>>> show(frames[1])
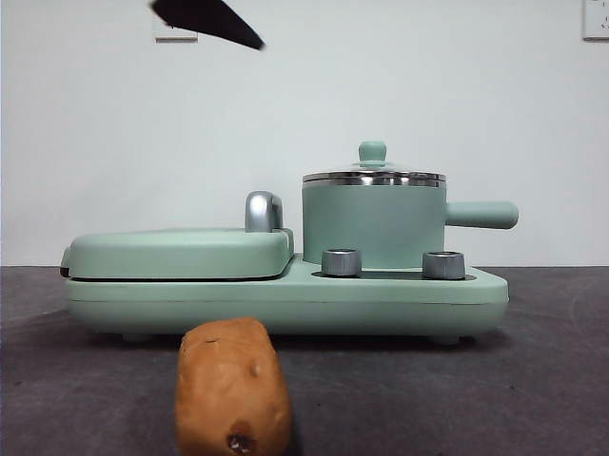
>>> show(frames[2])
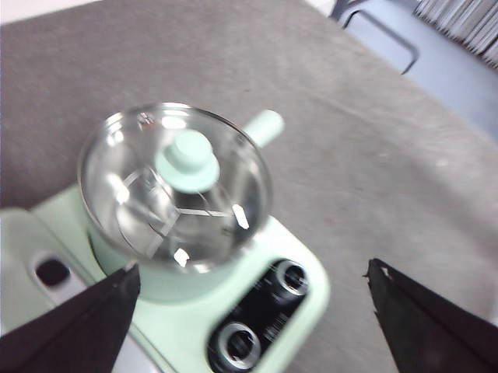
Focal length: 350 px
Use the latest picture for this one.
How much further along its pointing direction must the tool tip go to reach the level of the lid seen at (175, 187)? 5.8 inches.
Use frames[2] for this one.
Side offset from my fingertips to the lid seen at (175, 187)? Left by 2.4 inches.
